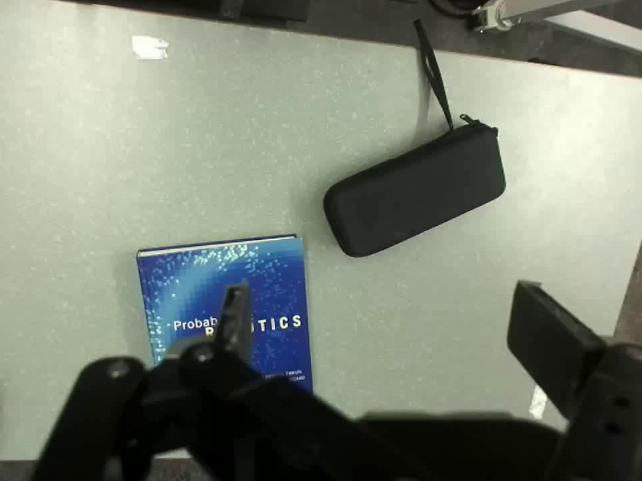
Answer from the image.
### distance camera point (57,357)
(Unit: millimeters) Use a full sentence.
Judging by eye, point (57,357) is 632 millimetres from the camera.

### From the viewpoint of this shot, is point (170,372) under 83 millimetres away? Yes or no?
no

### How much distance separates the camera from point (365,228), in millimeters? Use a full sentence.
The photo places point (365,228) at a depth of 626 millimetres.

